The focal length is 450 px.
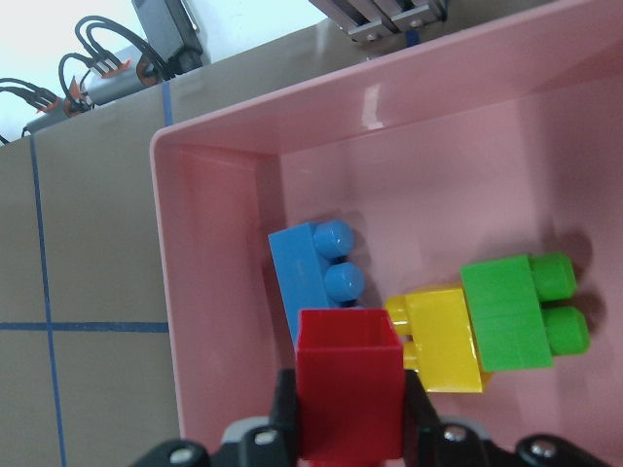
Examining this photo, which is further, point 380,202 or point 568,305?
point 380,202

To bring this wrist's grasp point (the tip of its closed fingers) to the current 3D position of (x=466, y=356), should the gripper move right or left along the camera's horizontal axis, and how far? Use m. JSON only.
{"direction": "right", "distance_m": 0.080}

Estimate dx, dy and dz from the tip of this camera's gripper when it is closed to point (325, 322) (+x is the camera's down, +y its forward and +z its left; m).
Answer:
(-0.025, 0.005, 0.007)

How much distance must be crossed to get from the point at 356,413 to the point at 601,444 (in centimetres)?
22.0

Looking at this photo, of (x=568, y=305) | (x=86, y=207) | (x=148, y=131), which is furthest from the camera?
(x=86, y=207)

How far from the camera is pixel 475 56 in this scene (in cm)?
21.8

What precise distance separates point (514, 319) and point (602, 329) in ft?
0.19

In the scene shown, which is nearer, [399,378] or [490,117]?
[399,378]

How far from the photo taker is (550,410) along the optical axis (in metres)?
0.28

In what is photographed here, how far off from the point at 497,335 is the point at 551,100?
0.14m

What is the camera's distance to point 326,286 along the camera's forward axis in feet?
1.05

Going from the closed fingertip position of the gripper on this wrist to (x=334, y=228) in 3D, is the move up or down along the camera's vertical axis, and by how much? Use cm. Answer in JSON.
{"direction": "up", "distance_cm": 6.2}

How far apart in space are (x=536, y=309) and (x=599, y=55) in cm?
13.6

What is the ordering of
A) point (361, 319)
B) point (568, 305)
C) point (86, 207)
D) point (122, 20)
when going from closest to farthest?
point (361, 319) → point (568, 305) → point (86, 207) → point (122, 20)

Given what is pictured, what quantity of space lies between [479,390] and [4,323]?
2.042ft

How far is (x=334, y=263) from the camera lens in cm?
33.3

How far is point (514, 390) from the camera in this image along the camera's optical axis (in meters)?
0.29

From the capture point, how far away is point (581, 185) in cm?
26.8

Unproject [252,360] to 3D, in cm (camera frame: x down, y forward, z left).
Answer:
(10.1, 36.2, 4.9)

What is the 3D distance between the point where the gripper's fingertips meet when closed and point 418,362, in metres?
0.14

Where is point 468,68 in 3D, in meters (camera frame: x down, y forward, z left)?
(-0.084, 0.231, -0.079)

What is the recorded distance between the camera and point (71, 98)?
59.9 cm

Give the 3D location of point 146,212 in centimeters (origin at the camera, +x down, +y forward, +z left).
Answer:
(-2.1, 46.1, 17.0)

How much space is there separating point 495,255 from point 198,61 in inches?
15.36

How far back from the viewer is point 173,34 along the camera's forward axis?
50.6 centimetres

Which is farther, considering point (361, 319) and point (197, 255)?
point (197, 255)

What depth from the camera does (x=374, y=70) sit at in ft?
0.74
